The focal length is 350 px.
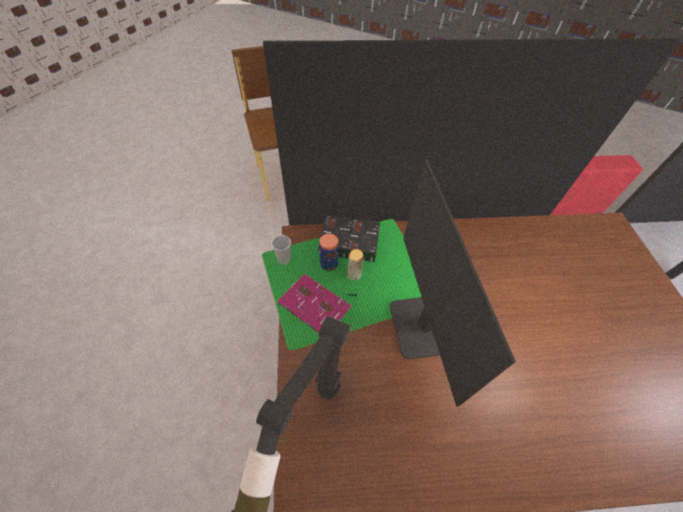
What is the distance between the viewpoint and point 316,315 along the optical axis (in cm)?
124.7

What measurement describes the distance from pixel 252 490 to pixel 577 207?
91.21 inches

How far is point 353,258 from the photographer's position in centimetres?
124.3

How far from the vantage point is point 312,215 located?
1.952 m

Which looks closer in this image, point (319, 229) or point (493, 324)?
point (493, 324)

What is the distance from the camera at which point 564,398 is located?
3.664 feet

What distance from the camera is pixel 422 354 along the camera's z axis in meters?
1.175

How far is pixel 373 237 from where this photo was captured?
1394mm

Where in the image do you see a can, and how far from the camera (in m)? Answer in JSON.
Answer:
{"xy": [355, 264], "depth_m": 1.259}

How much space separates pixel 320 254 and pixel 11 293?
6.533 ft

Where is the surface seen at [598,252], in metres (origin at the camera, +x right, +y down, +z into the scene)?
(1.056, -0.016, 1.458)

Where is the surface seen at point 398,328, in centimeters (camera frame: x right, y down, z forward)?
(19.6, 25.3, 122.6)

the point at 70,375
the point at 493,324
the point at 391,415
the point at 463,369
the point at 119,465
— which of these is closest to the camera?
the point at 493,324

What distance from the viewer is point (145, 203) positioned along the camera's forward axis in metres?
2.487

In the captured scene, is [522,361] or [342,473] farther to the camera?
[522,361]

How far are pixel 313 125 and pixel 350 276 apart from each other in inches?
26.24

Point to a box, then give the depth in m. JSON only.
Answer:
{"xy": [353, 235], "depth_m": 1.397}

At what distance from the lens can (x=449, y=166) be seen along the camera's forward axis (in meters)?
1.738

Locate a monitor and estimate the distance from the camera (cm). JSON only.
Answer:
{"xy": [447, 299], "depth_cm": 94.9}

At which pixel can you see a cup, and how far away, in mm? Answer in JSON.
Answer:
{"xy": [282, 244], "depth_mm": 1361}

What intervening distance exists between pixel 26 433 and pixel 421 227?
2.003 m
